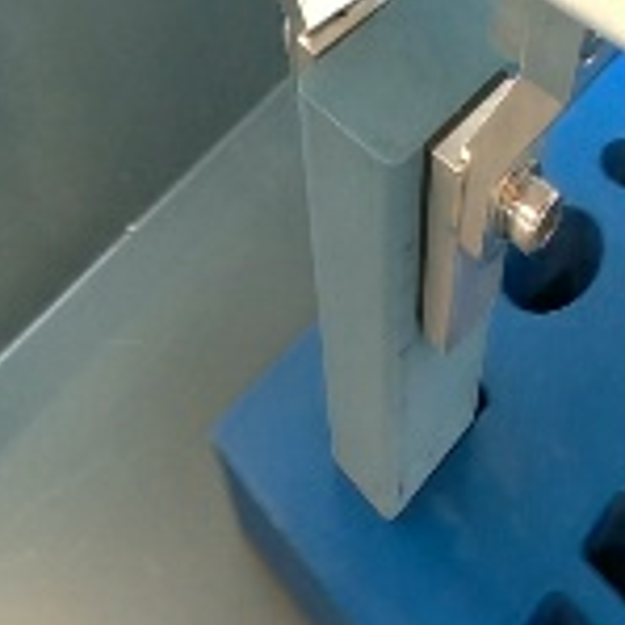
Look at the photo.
- point (559, 69) depth from viewpoint (cm): 9.9
- point (153, 518) depth from viewpoint (cm): 24.9
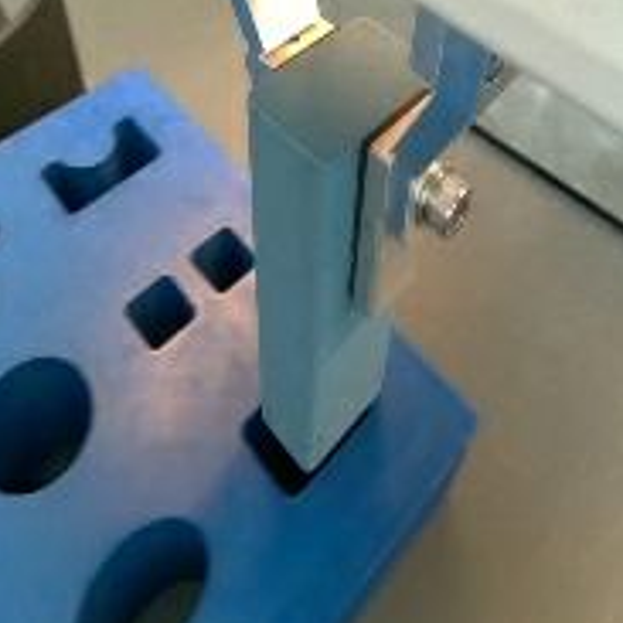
- point (542, 182) depth from viewpoint (cm): 33.9
- point (396, 148) depth from viewpoint (cm): 11.0
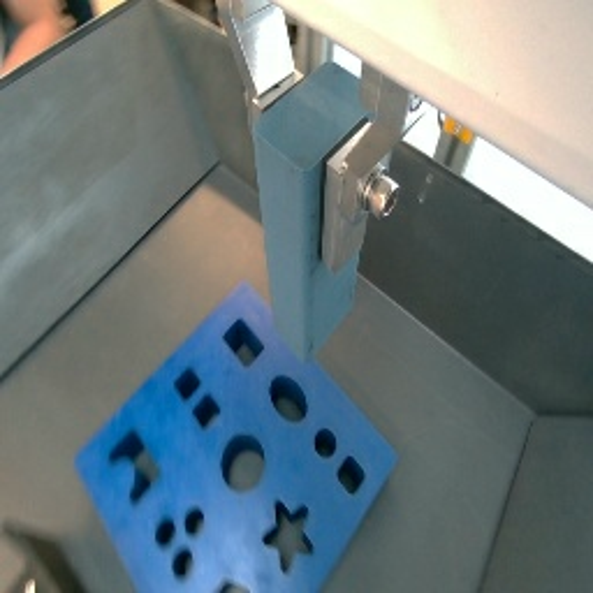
- point (494, 568) depth from viewpoint (cm): 34.9
- point (348, 174) depth from viewpoint (cm): 10.7
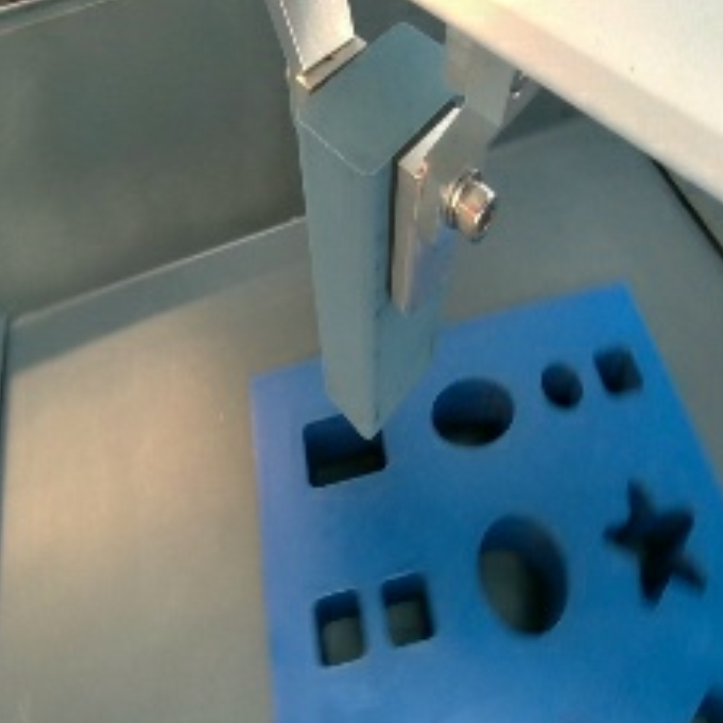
- point (122, 285) depth from viewpoint (cm): 37.8
- point (711, 214) depth from viewpoint (cm): 36.9
